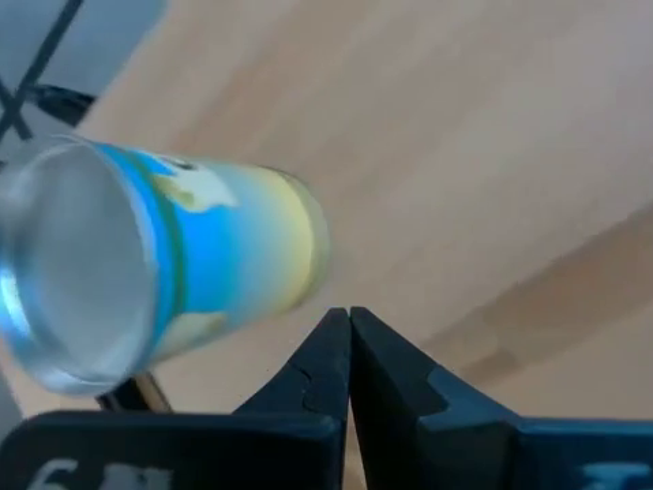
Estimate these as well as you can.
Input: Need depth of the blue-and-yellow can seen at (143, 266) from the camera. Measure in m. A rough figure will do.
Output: approximately 0.11 m
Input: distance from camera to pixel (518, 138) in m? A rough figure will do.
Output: approximately 0.16 m
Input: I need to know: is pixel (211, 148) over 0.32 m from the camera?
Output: no
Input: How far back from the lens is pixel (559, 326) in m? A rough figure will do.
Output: approximately 0.20 m
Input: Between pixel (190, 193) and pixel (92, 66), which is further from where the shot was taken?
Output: pixel (92, 66)
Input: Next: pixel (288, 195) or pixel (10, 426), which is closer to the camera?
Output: pixel (288, 195)
